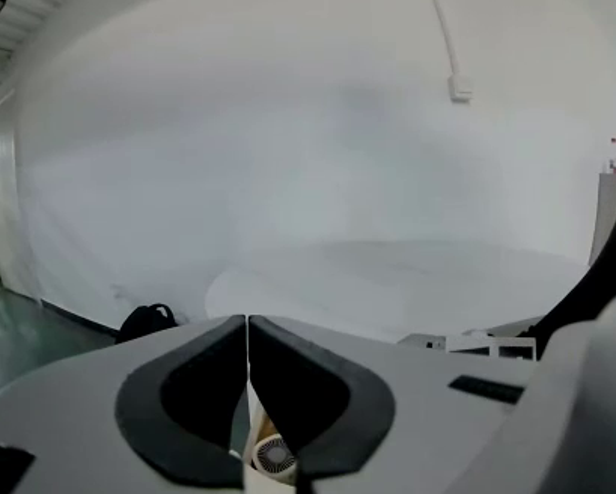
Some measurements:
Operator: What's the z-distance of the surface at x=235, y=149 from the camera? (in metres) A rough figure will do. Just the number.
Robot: 0.81
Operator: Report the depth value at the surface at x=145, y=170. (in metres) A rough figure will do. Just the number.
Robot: 0.84
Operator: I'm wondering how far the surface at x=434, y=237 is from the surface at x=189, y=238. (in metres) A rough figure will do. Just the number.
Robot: 1.03
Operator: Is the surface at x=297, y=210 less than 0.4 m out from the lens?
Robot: No
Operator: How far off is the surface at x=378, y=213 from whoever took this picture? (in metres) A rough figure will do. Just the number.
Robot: 0.87
